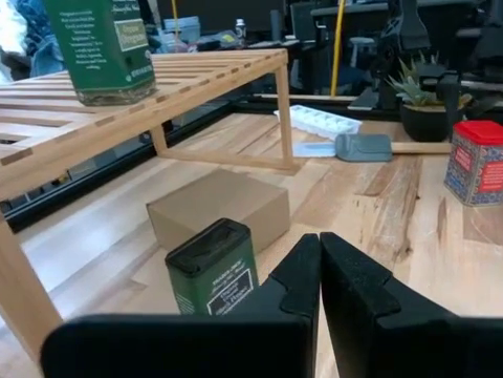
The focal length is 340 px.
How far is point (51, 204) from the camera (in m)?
0.49
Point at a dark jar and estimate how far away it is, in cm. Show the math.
Pixel: (212, 267)
Endpoints: (169, 279), (254, 258)
Apparent size = √((254 − 169)² + (279 − 258)²) = 88 px
Physical size ≈ 6.4 cm
Distance = focal length × physical size / apparent size = 340 × 6.4 / 88 = 24.7 cm
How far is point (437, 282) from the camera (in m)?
0.30
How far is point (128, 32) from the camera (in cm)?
22.9
